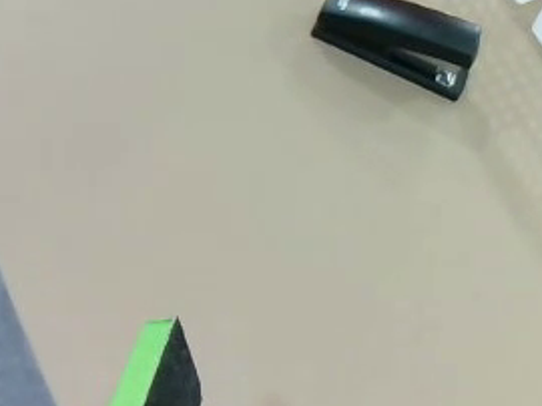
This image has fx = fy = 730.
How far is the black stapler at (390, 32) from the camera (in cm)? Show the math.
Physical size ≈ 11.0 cm
Edge pixels: (324, 6), (471, 65)
Size in the image = √((471 − 324)² + (65 − 6)²) = 158 px
Depth = focal length × physical size ÷ size in the image = 730 × 11.0 ÷ 158 = 50.8 cm
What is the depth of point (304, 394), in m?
0.432
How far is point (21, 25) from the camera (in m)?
0.498
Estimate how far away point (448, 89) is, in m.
0.524
